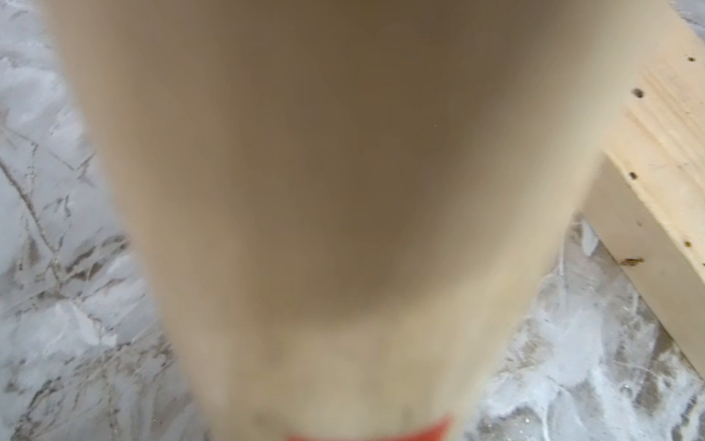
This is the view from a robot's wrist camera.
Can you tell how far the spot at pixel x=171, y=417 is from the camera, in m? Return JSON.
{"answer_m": 0.198}
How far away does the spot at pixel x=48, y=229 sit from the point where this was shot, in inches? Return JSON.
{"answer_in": 8.2}
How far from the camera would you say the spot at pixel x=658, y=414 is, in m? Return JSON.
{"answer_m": 0.224}
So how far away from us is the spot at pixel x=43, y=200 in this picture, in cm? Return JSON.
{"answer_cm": 21.1}
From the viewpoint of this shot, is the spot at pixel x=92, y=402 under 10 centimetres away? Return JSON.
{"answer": false}
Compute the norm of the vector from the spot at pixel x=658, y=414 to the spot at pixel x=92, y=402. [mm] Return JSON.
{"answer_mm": 253}
